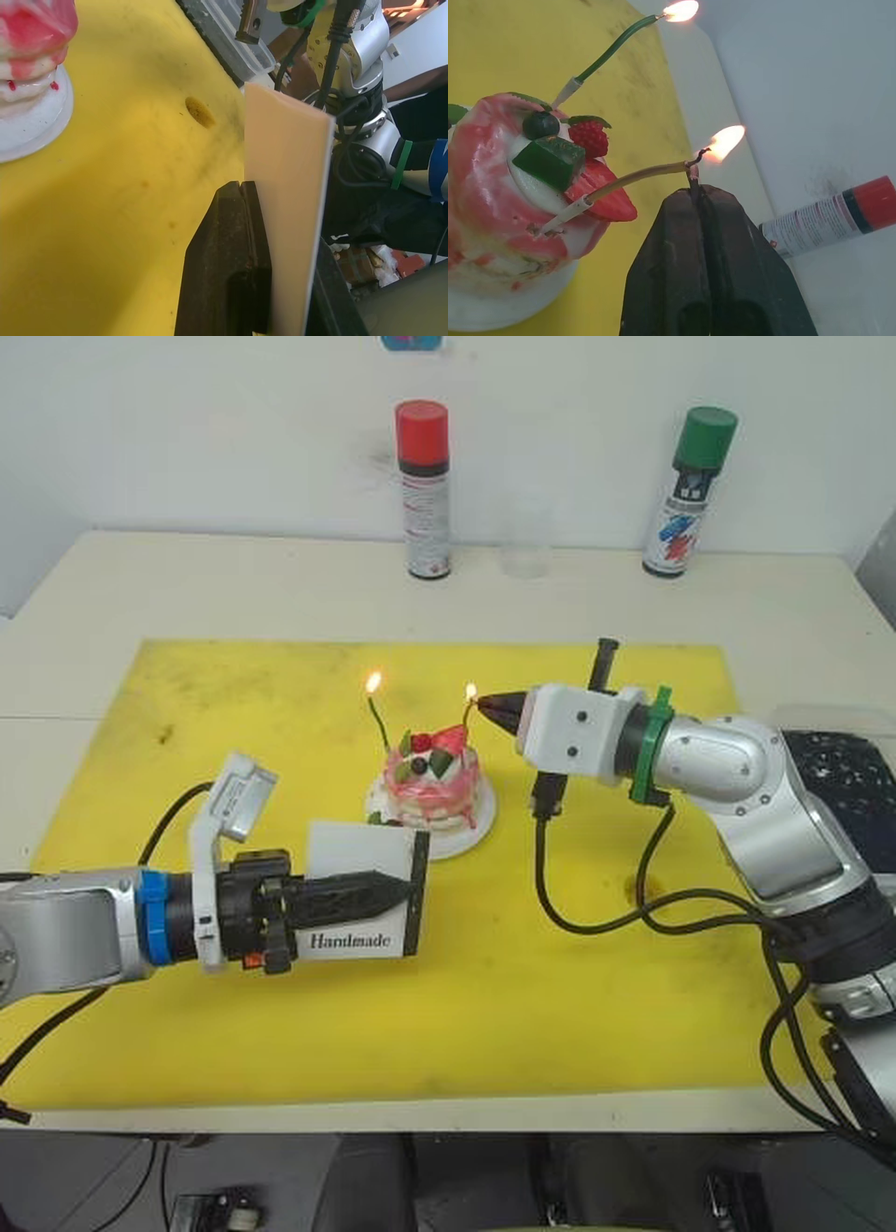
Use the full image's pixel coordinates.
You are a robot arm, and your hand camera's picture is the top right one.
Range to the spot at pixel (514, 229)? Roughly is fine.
13 cm
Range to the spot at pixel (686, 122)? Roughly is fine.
49 cm
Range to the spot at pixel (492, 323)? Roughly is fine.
16 cm
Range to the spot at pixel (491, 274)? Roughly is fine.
15 cm
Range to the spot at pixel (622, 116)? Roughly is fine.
36 cm
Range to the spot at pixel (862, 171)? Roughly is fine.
56 cm
